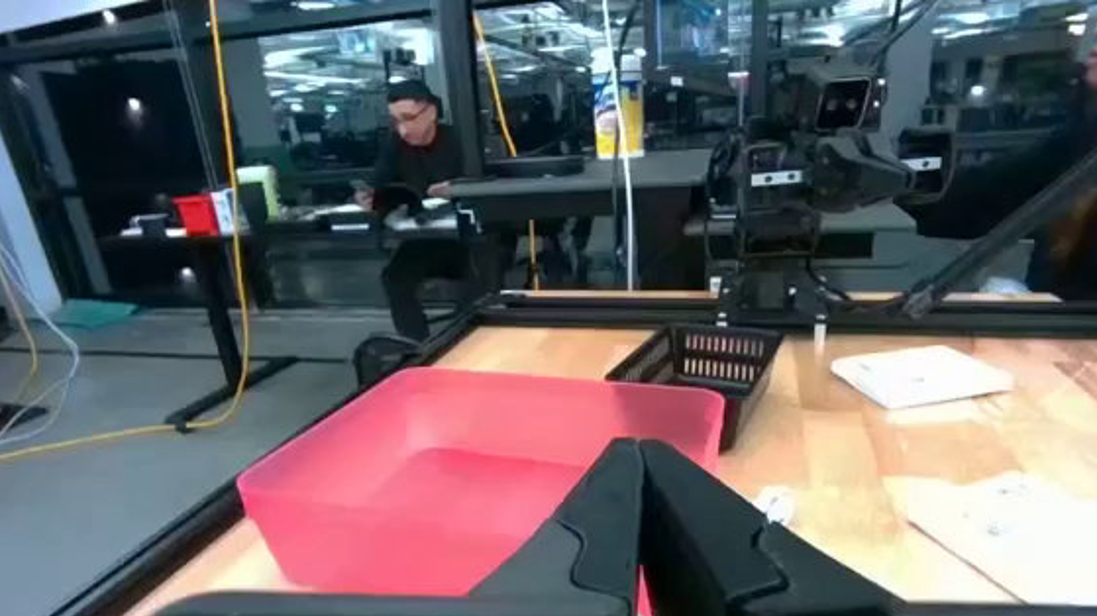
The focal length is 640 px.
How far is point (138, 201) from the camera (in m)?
3.657
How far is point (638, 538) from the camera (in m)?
0.072
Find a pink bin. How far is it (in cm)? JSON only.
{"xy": [403, 497], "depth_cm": 44.8}
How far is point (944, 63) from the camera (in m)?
2.840
